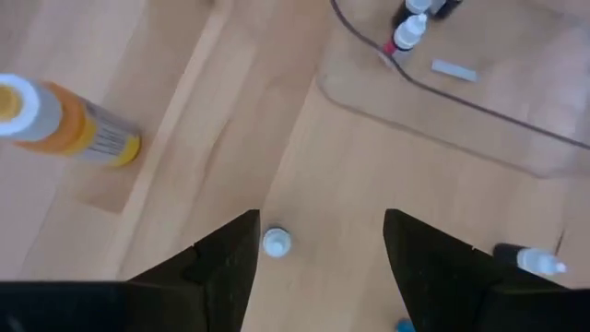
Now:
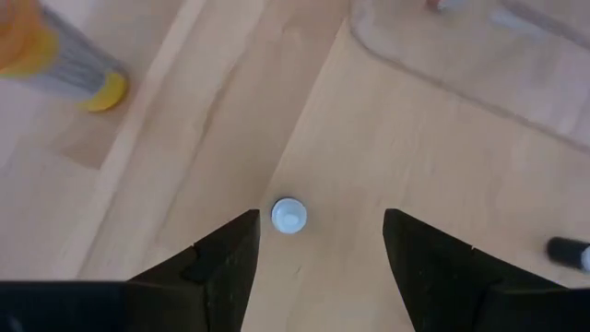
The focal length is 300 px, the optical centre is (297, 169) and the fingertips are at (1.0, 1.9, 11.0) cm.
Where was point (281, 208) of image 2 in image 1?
[270, 237]
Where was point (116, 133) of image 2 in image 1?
[134, 182]
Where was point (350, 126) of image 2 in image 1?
[325, 163]
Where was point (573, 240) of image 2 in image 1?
[514, 245]
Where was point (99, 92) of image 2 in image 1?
[121, 154]
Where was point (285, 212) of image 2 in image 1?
[273, 240]
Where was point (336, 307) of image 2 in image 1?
[322, 317]
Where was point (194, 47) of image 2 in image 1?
[194, 107]
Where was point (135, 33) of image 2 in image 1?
[145, 100]
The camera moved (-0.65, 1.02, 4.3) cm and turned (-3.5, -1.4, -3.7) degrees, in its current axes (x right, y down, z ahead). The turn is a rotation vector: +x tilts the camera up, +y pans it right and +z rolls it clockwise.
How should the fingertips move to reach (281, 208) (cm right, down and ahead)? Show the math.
In image 1: (270, 237)
Lens distortion: small
With the camera's turn undone = (270, 237) rotated by (3.5, 1.4, 3.7) degrees = (274, 216)
Shift in y = 216 - 208 = 8 px, too small to triangulate
Depth ≈ 16.9 cm
Right of the camera = (x - centre x) × depth / focal length = (281 - 297) × 16.9 / 300 = -0.9 cm
Down from the camera = (y - centre y) × depth / focal length = (208 - 169) × 16.9 / 300 = 2.2 cm
From the fingertips = (right, down, depth) - fingertips = (-0.9, 2.2, 16.9) - (1.0, 1.9, 11.0) = (-1.9, 0.3, 5.9) cm
Is that point where the fingertips would close? no
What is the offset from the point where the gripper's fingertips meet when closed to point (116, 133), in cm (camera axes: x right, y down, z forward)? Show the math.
In image 1: (134, 182)
Lens distortion: small
With the camera's turn undone = (134, 182) rotated by (3.5, 1.4, 3.7) degrees = (143, 153)
Shift in x = 143 - 116 = 27 px
Pixels from centre = 143 - 297 = -154 px
Depth = (focal length × move right - pixels from centre × move ahead) / shift = (300 × (-0.65) - (-154) × 4.3) / 27 = (-195 - (-662.2)) / 27 = 467.2 / 27 = 17.3 cm
Right of the camera ≈ -10.6 cm
Down from the camera ≈ -2.1 cm
From the fingertips = (right, down, depth) - fingertips = (-10.6, -2.1, 17.3) - (1.0, 1.9, 11.0) = (-11.6, -4.0, 6.3) cm
Is that point where the fingertips would close? no
